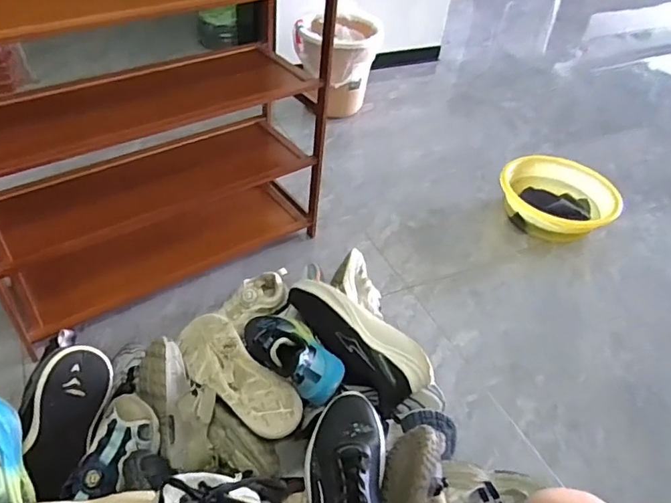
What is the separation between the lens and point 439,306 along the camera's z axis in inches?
45.39

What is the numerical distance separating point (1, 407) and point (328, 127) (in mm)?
1289

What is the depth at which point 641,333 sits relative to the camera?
3.817ft

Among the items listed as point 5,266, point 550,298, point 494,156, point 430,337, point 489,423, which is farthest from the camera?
point 494,156

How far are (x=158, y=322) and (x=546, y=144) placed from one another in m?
1.378

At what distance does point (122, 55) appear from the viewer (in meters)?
2.048

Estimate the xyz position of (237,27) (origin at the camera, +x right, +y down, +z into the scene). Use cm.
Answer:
(-36.5, -83.7, 191.4)

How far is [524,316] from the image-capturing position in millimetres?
1133

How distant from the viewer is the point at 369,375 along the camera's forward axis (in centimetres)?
83.4

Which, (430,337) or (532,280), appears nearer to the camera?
(430,337)

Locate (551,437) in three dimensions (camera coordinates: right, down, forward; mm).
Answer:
(385, 332, 946)

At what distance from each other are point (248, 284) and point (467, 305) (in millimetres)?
477

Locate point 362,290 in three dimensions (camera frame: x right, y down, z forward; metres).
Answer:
(0.055, 0.080, 1.059)

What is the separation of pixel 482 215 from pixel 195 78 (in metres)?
0.807

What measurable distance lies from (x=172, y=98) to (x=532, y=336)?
2.864 ft

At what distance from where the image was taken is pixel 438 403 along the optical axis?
90.0 cm

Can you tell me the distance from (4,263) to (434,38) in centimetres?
171.4

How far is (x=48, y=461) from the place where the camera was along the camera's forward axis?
71.0 cm

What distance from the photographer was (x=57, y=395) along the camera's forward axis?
71.5 cm

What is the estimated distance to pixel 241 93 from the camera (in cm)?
100.9

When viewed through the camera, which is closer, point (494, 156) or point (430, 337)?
point (430, 337)

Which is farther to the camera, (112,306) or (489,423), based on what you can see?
(112,306)

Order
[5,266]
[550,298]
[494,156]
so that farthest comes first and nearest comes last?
[494,156] > [550,298] > [5,266]
